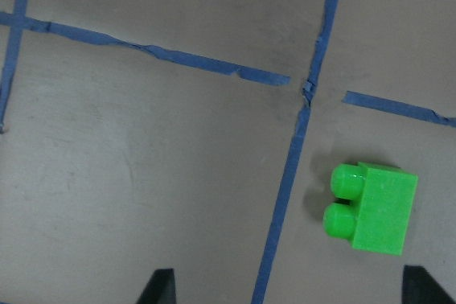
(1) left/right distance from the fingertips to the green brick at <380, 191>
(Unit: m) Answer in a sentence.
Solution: I need to move sideways to line up with the green brick at <380, 191>, and the move is 0.077 m to the right.
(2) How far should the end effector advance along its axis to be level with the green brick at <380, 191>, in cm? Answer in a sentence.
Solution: Moving straight along its axis, the tool tip reaches the level of the green brick at <380, 191> after 11.7 cm.
